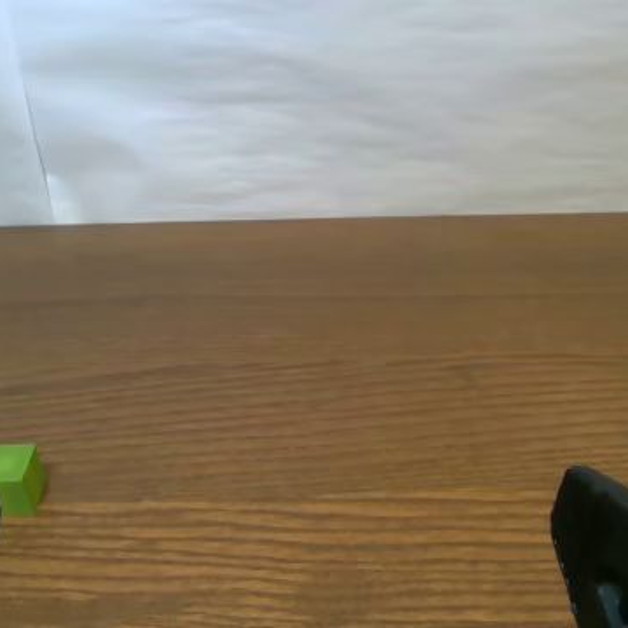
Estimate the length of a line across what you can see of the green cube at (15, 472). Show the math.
Physical size ≈ 3.8 cm
Edges: (7, 446), (29, 514)
Size in pixels = √((29 - 7)² + (514 - 446)²) = 71 px
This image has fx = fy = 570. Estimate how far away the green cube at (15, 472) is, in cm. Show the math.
Depth = focal length × physical size / size in pixels = 570 × 3.8 / 71 = 30.5 cm
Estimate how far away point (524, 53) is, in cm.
55.1
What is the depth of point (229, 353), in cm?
42.7
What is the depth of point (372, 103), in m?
0.575
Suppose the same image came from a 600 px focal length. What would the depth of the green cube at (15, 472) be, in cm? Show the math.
Depth = focal length × physical size / size in pixels = 600 × 3.8 / 71 = 32.1 cm
